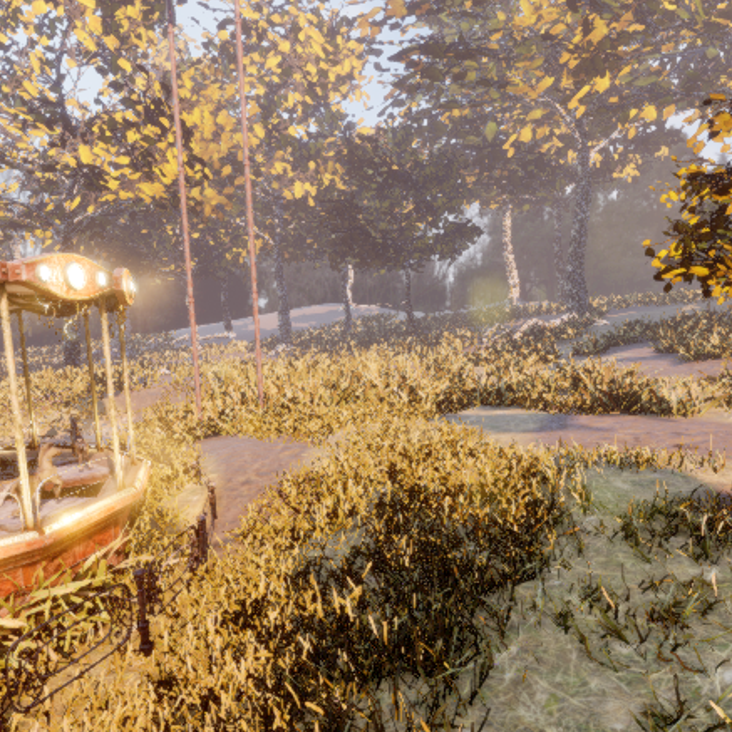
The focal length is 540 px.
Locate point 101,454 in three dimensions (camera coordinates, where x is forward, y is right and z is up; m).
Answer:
(11.43, -6.03, -2.03)

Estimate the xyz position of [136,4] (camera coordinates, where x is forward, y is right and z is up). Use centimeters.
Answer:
(3447, -1496, 2320)

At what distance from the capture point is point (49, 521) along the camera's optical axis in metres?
7.16

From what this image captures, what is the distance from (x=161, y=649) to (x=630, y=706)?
17.5 feet

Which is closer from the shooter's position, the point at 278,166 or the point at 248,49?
the point at 278,166

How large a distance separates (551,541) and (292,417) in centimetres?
954

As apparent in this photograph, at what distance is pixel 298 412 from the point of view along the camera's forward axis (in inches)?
605

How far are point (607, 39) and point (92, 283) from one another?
1335 inches

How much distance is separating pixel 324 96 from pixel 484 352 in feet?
132

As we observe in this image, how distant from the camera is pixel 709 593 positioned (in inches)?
226

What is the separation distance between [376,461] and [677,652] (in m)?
6.64

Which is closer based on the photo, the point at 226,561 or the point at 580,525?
the point at 580,525

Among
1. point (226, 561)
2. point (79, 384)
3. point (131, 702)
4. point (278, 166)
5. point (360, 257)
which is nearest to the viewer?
point (131, 702)

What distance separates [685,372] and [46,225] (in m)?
46.7

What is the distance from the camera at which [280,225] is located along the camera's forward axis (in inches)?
2383

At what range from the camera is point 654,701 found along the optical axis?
15.5 feet

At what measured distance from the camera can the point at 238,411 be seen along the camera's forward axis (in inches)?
678

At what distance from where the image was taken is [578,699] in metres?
4.84

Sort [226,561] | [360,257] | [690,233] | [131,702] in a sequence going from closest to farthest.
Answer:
[131,702] < [226,561] < [690,233] < [360,257]

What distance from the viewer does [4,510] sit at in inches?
316

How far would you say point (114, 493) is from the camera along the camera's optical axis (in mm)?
8493

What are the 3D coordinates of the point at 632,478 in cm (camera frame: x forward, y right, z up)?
(909, 421, -185)

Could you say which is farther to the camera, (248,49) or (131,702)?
(248,49)
